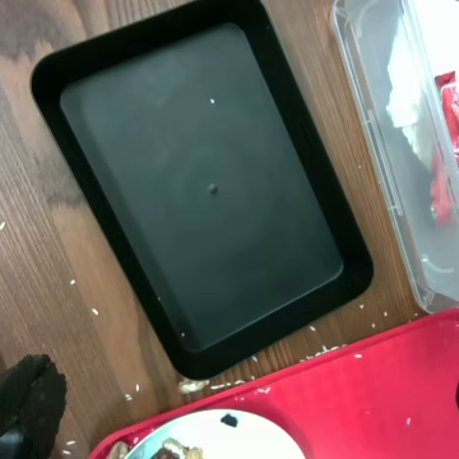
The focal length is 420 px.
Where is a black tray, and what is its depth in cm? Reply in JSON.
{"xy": [171, 102], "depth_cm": 34.5}
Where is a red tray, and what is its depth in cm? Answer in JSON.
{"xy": [360, 402], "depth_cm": 40.0}
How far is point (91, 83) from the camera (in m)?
0.330
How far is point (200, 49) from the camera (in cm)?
34.9
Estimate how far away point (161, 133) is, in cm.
34.5
